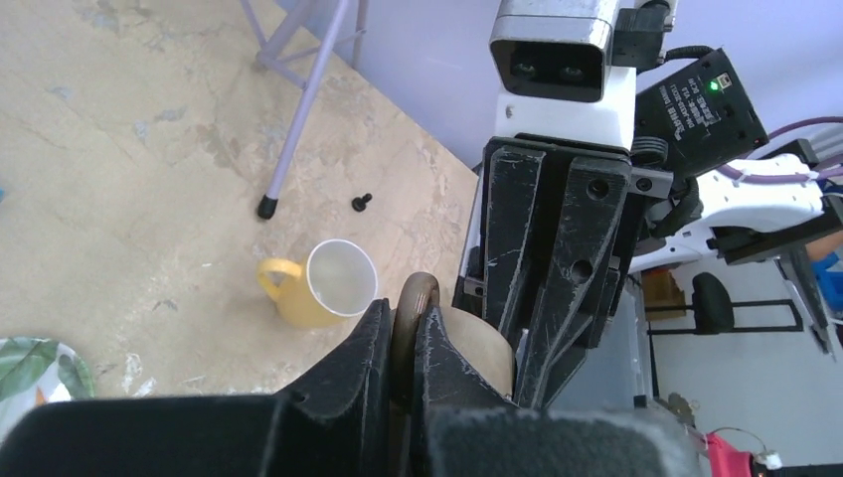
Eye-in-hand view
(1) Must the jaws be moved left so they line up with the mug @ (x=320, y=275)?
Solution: yes
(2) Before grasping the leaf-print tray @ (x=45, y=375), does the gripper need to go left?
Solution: yes
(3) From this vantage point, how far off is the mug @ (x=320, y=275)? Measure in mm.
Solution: 474 mm
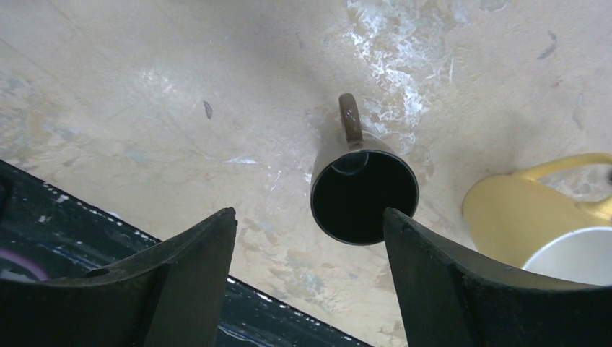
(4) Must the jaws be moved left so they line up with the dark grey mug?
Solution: no
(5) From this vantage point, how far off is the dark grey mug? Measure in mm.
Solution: 262 mm
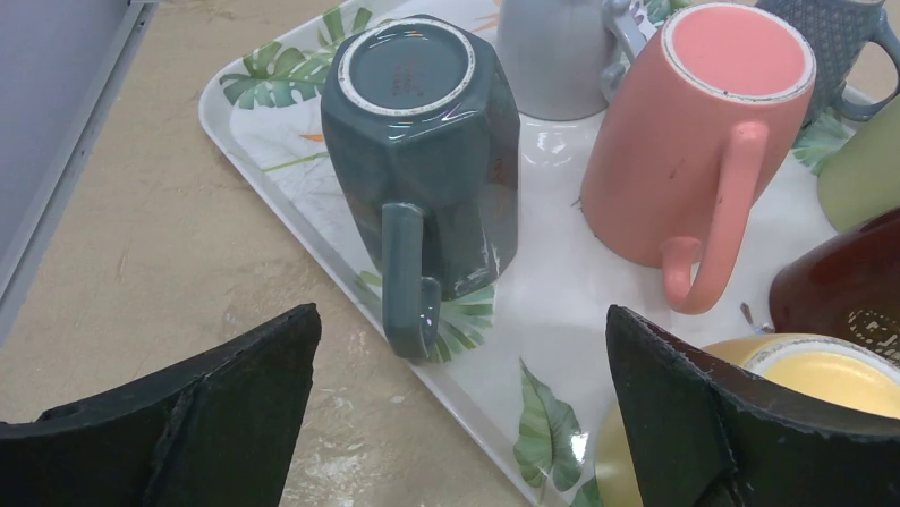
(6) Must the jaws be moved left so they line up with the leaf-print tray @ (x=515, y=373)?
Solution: no
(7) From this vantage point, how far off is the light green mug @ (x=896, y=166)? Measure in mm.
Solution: 230 mm
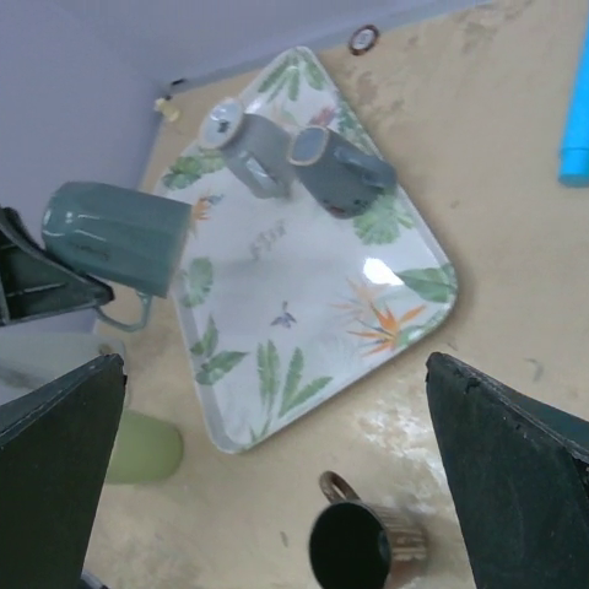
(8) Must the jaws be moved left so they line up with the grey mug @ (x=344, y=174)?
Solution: no
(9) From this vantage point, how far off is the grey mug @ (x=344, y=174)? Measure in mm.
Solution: 501 mm
